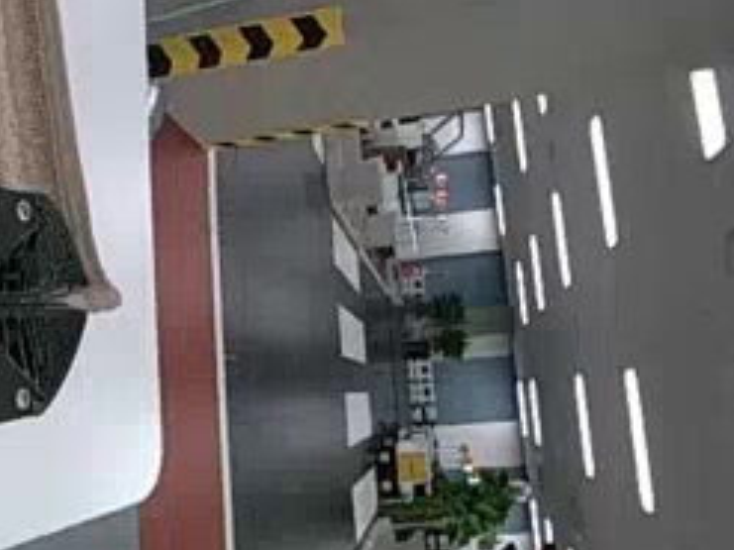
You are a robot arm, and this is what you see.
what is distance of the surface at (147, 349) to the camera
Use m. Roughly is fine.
about 0.51 metres

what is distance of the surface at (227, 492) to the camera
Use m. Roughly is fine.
about 2.96 metres

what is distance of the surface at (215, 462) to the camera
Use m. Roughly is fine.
about 2.87 metres

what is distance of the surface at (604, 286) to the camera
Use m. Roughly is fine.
about 6.90 metres

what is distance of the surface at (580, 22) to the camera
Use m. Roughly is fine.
about 2.34 metres

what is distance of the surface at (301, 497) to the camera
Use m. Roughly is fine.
about 4.38 metres

